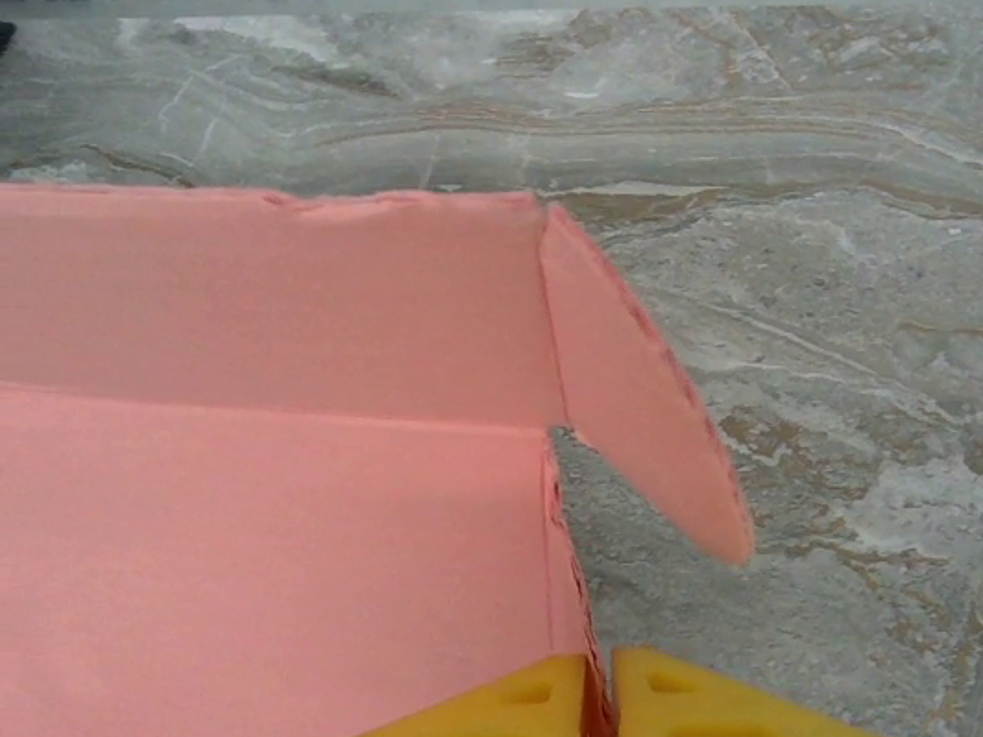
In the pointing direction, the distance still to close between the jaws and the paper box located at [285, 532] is 0.032 meters.
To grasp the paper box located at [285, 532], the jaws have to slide left.
